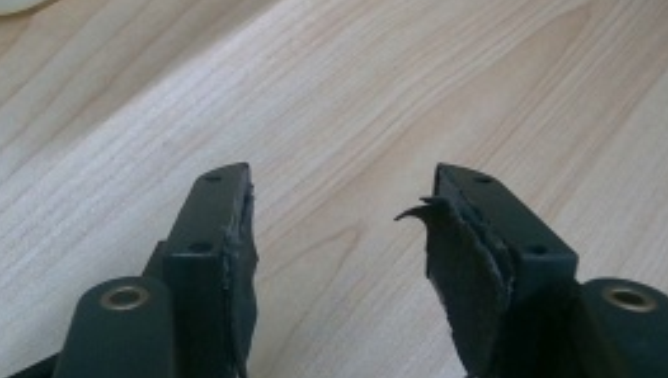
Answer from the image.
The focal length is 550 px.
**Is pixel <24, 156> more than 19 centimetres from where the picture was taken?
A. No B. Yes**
A

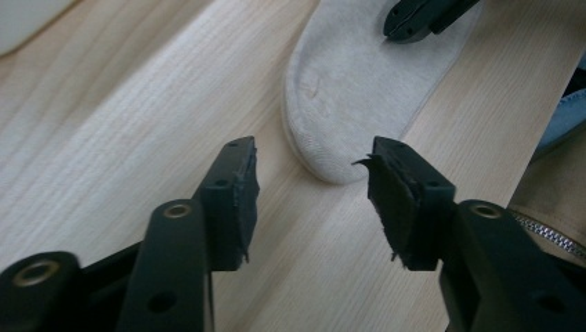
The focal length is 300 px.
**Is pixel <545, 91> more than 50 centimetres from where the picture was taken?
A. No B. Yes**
A

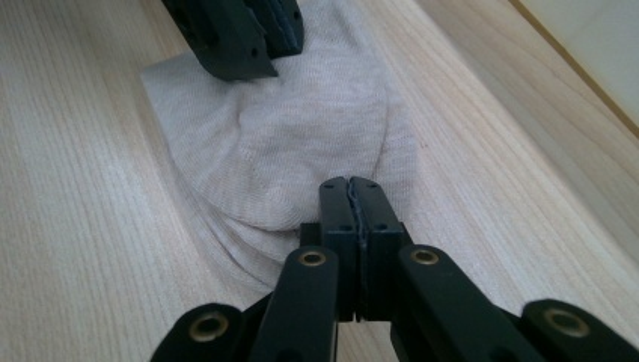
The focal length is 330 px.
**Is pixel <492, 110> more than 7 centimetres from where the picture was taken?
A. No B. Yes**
B

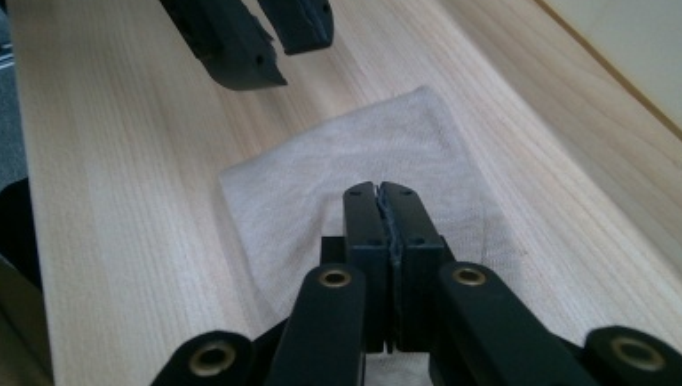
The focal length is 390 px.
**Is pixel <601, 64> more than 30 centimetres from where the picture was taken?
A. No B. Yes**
A

